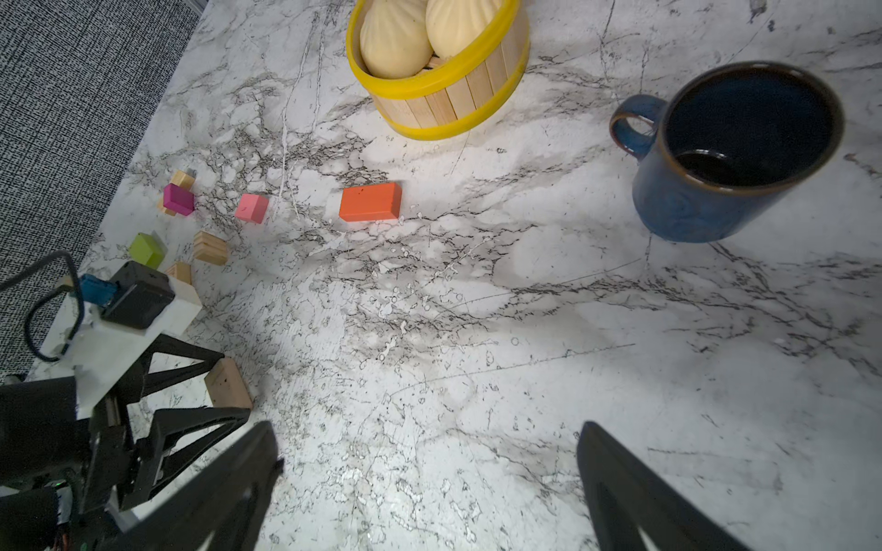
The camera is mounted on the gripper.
The orange block at 371,202 is roughly 3.3 centimeters across.
The estimated distance from the buns at 394,38 to the orange block at 371,202 is 13.6 centimeters.
For the orange block at 371,202 versus the table at 477,334, the deeper object is the orange block.
